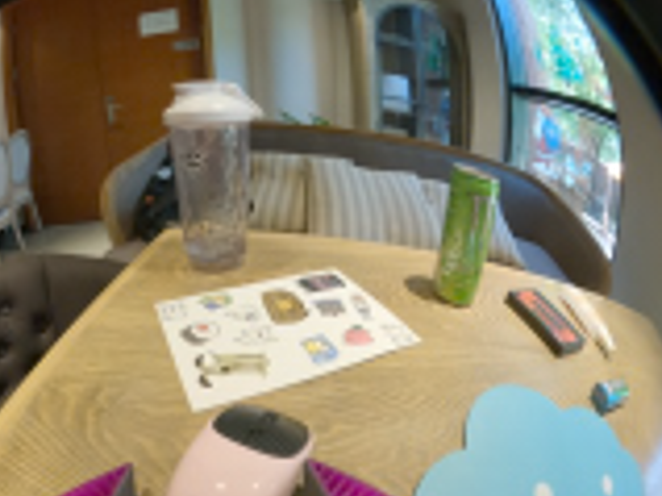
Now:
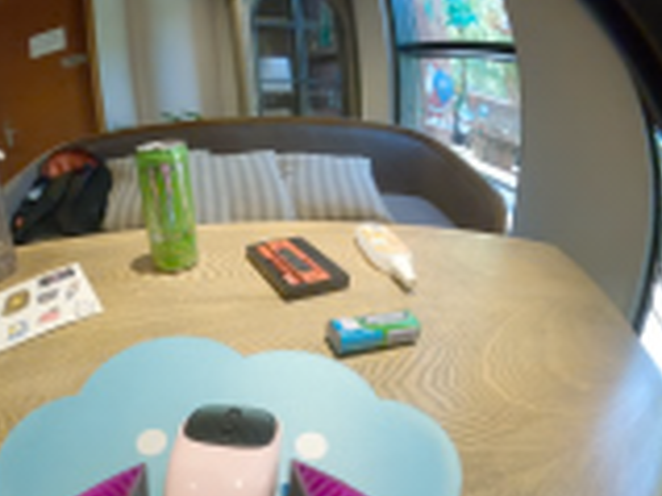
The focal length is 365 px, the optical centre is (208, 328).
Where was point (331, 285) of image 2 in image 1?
[578, 346]
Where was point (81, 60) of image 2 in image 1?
[194, 46]
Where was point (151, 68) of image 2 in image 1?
[270, 66]
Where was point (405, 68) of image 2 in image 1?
[517, 109]
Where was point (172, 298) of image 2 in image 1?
[478, 337]
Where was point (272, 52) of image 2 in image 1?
[394, 69]
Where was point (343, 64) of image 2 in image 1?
[455, 93]
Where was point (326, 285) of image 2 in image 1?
[577, 346]
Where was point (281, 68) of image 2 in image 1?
[401, 88]
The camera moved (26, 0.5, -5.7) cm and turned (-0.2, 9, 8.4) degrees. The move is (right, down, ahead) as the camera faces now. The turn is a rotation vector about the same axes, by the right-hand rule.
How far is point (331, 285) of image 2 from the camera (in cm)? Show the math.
Match in image 1: (578, 346)
Lens distortion: too large to triangulate
Depth: about 36.7 cm
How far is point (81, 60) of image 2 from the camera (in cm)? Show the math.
Match in image 1: (194, 46)
Lens distortion: too large to triangulate
Depth: about 224.3 cm
